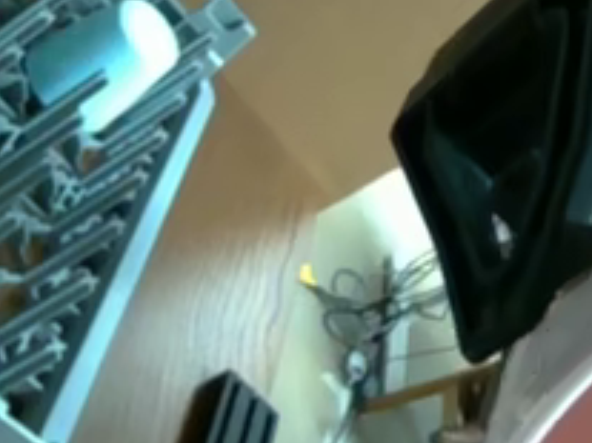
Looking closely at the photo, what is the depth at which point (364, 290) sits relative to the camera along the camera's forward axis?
3050 mm

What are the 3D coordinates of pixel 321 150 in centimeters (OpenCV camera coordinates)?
(3.1, -7.8, 102.2)

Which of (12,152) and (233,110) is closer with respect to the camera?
(12,152)

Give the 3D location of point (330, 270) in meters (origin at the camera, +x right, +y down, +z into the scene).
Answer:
(0.116, 0.151, 2.941)

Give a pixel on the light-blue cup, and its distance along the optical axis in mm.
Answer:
[98,61], 653 mm

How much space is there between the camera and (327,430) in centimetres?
258.1

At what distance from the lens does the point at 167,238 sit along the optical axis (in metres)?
0.777

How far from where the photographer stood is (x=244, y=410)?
727mm

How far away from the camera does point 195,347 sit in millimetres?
741

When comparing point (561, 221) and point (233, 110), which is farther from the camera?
point (233, 110)

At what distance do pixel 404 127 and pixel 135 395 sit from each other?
50.8cm

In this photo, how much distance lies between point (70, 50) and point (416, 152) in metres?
0.509

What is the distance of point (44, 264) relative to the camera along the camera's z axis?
61.1cm

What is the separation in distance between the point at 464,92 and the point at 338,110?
2.670ft

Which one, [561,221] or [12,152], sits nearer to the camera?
[561,221]

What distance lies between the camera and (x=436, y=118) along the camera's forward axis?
188 mm

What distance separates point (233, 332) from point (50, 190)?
8.06 inches

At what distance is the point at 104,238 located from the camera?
0.590 m
